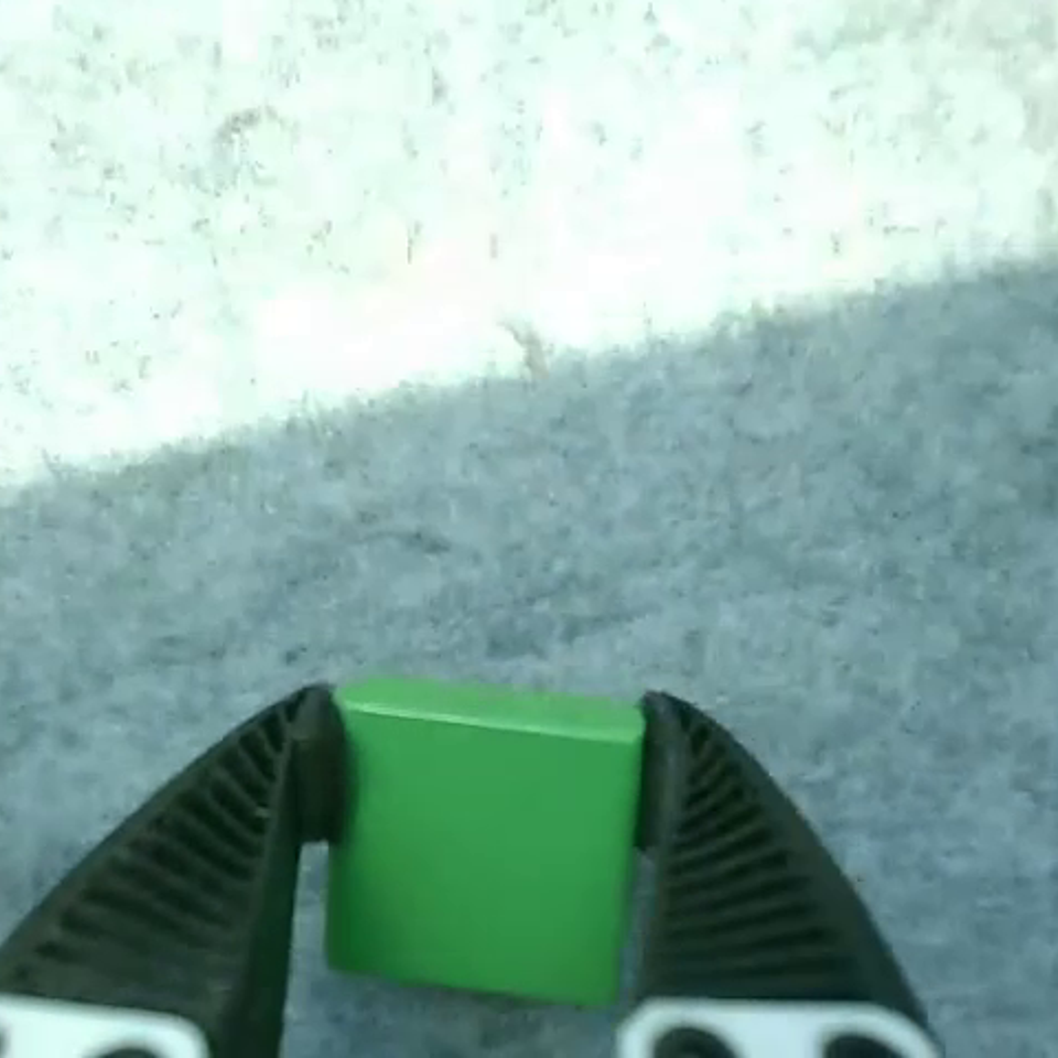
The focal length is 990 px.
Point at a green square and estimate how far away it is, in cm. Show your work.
Pixel: (486, 849)
Edges: (462, 987), (493, 687)
Span in pixels = √((493 - 462)² + (987 - 687)²) = 302 px
Real span ≈ 3.6 cm
Distance = focal length · real span / span in pixels = 990 · 3.6 / 302 = 11.8 cm
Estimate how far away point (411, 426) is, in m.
0.14
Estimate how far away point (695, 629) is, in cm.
14.0
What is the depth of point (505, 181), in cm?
14.1
